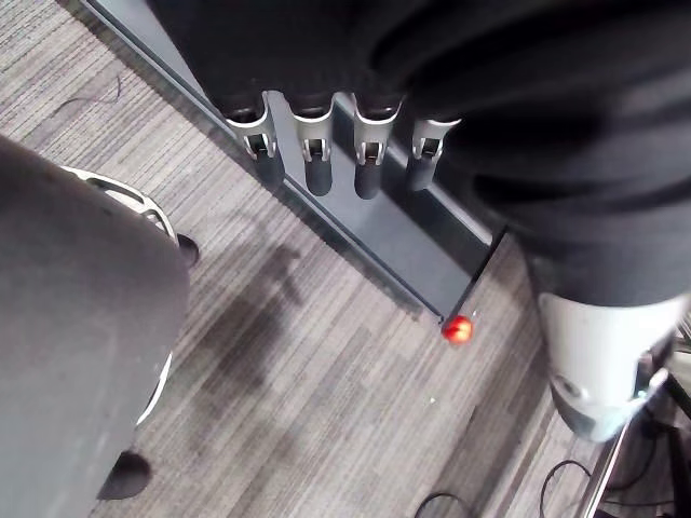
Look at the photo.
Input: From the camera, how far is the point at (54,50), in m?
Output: Looks like 0.480 m.
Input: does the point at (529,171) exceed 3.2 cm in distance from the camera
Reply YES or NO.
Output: YES
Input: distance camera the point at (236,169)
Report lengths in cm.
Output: The camera is 56.3 cm from the point at (236,169).
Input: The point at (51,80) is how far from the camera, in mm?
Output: About 478 mm from the camera.
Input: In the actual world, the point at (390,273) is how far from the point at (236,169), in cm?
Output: Straight line: 31.6 cm.
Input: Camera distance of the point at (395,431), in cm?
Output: Its depth is about 63.8 cm.
